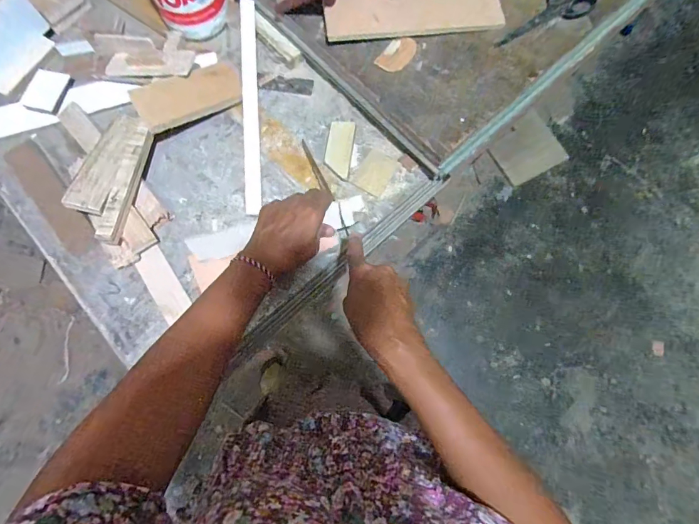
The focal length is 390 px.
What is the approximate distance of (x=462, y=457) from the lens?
279 mm

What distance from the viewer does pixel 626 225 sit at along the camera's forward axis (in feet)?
5.176

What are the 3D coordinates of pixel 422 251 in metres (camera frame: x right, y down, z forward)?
(0.259, -0.039, 1.388)

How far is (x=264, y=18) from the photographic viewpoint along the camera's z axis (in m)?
0.569

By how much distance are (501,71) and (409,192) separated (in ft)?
0.646

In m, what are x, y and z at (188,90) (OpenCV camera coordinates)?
(-0.218, -0.232, 0.525)

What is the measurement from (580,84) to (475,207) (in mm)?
802

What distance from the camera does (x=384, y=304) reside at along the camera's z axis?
0.337 meters

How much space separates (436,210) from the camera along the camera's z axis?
4.548 feet

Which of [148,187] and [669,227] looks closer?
[148,187]

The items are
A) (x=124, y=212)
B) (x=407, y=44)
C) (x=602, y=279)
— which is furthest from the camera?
(x=602, y=279)

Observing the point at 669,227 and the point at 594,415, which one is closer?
the point at 594,415

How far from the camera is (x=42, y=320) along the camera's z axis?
1.344 metres

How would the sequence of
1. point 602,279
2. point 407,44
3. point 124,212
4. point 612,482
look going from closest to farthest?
point 124,212, point 407,44, point 612,482, point 602,279

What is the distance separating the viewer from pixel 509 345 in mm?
1306

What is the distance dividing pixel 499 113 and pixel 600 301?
1.167 m

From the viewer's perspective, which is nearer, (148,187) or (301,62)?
(148,187)

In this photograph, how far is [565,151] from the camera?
61.63 inches

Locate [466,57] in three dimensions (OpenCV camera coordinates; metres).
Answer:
(0.156, -0.273, 0.519)

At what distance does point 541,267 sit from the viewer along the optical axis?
4.545 feet

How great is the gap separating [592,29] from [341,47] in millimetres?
359

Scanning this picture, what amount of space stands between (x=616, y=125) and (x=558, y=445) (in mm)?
1318

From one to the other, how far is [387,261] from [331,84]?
0.853 meters
